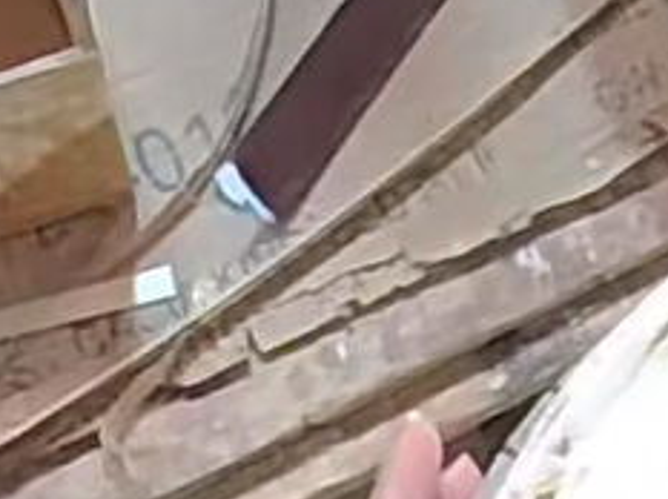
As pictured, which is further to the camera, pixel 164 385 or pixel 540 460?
pixel 164 385

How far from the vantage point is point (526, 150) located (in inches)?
25.45

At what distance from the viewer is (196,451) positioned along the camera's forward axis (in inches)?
23.82

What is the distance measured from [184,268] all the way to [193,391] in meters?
0.05

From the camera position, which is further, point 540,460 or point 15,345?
point 15,345

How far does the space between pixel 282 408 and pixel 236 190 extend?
89 millimetres

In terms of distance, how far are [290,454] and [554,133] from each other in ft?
0.55

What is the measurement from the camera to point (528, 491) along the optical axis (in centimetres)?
34.8

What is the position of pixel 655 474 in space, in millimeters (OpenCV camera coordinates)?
(70, 49, 350)

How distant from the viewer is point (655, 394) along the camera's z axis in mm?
358

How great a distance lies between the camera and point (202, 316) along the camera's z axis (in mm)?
616

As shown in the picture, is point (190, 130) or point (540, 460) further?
point (190, 130)

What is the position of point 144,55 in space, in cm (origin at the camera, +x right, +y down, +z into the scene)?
(-7.9, -8.1, 67.1)

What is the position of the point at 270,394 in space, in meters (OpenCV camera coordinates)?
(-0.024, 0.055, 0.613)

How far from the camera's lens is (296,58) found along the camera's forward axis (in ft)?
2.16

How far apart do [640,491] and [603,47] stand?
1.143ft

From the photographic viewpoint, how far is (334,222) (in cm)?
63.4

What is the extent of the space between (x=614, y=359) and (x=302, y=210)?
11.20 inches

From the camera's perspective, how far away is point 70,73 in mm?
552

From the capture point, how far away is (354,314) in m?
0.62

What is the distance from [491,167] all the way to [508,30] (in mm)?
65
